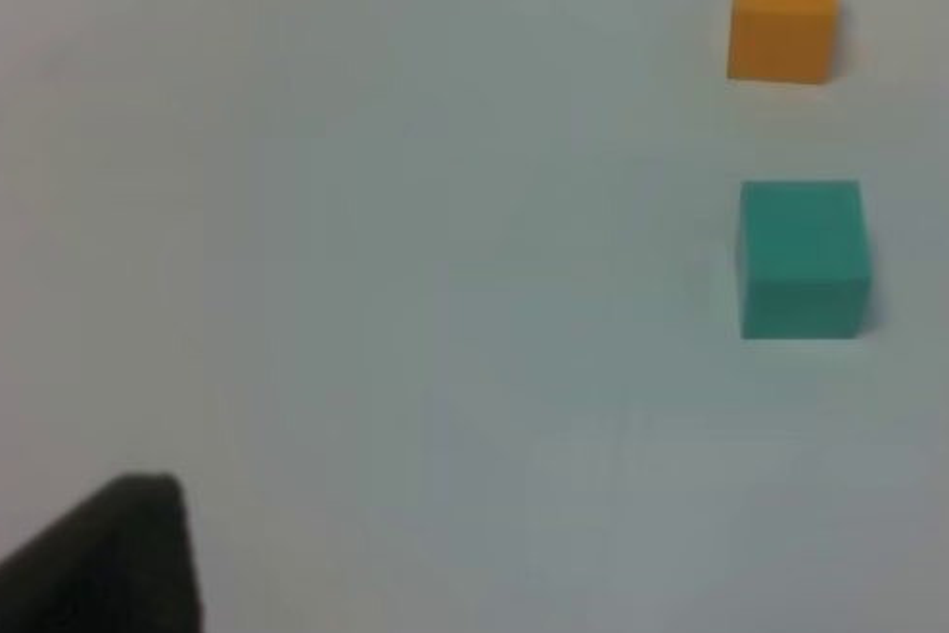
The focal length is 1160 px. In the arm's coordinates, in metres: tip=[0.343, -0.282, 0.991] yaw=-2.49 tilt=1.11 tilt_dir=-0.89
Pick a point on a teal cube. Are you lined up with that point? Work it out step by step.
Teal cube: pixel (800, 256)
Spot straight below the gripper: below the picture
Gap right in the picture ≈ 0.070 m
Gap up in the picture ≈ 0.187 m
Picture right, in the arm's axes = (cos(yaw), sin(yaw)) = (cos(-2.49), sin(-2.49)) = (-0.795, -0.606)
Picture up, in the arm's axes = (-sin(yaw), cos(yaw)) = (0.606, -0.795)
Move = gap right * picture right + gap up * picture up = 0.070 * (-0.795, -0.606) + 0.187 * (0.606, -0.795) = (0.058, -0.191) m
Target = tip + move = (0.343, -0.282) + (0.058, -0.191) = (0.401, -0.473) m
Length of the move = sqrt(0.058^2 + (-0.191)^2) = 0.200 m
Lined up (within 0.02 m)? 0.200 >= 0.02, so no
